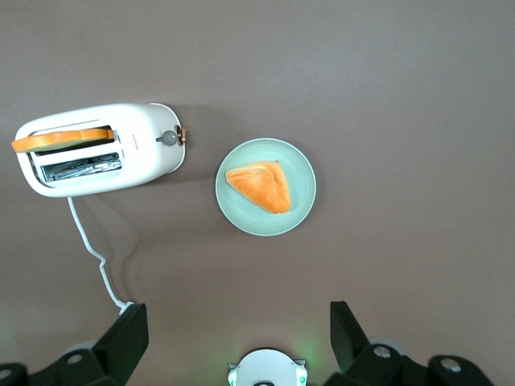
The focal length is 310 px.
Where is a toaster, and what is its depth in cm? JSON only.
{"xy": [99, 149], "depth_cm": 46.6}
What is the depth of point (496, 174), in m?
0.614
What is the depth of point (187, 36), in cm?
57.5
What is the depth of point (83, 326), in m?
0.731
